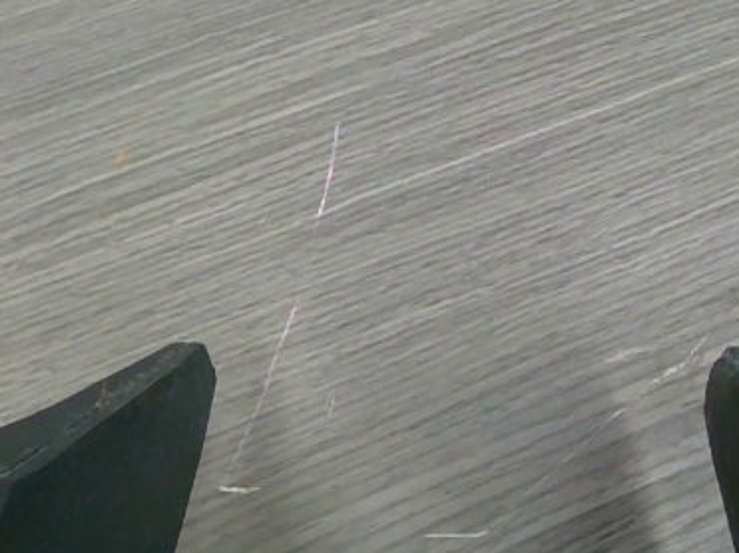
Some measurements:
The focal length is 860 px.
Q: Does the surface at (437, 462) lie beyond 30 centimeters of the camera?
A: nope
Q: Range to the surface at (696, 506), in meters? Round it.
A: around 0.18 meters
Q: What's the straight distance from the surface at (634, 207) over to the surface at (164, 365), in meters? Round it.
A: around 0.12 meters
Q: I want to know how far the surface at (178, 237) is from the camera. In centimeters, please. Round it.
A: around 22 centimeters
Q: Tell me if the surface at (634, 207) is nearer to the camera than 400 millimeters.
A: yep
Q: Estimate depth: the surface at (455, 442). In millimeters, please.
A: around 187 millimeters
